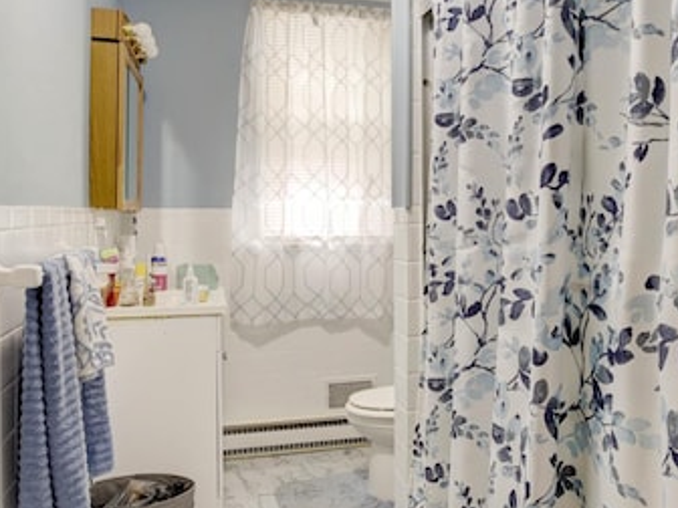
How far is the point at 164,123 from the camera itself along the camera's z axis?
3.46 meters

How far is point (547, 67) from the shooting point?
1.09 metres

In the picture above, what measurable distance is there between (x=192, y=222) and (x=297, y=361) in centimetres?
93

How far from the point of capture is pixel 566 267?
1.10 meters

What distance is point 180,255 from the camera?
3.52 m

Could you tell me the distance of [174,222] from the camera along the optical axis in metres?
3.50

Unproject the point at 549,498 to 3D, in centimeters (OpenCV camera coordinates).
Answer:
(36, 42, 111)

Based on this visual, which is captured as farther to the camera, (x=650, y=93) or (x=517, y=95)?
(x=517, y=95)

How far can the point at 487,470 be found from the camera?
1452mm

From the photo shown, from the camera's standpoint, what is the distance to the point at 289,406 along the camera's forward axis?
361 centimetres

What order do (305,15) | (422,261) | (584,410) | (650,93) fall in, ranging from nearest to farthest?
(650,93) → (584,410) → (422,261) → (305,15)

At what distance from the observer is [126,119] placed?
267 centimetres

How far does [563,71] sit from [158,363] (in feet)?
6.46

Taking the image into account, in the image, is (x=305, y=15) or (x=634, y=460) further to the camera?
(x=305, y=15)

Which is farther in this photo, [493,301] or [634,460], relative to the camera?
[493,301]

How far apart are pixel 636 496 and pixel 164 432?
6.58 ft

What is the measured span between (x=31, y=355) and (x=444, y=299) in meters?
0.92

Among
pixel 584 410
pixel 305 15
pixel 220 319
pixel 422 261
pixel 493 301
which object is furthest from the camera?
pixel 305 15

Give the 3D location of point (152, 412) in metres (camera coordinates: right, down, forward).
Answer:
(-0.69, 0.59, 2.58)

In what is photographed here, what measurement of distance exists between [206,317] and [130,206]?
2.29ft

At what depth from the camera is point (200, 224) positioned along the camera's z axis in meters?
3.52

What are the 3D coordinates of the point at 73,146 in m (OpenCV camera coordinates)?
(-0.88, -0.37, 2.26)

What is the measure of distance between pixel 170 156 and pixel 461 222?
7.82 feet
